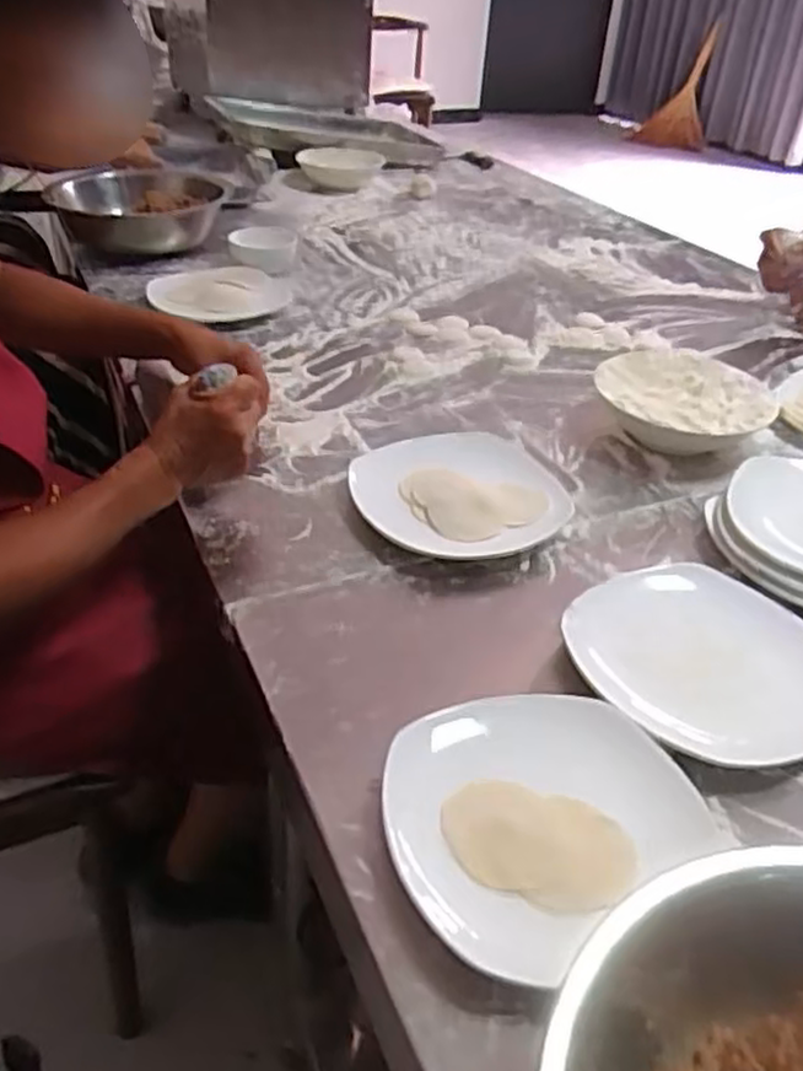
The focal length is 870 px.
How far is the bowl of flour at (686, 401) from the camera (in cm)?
89.4
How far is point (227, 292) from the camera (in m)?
1.19
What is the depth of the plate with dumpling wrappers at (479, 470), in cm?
76.9
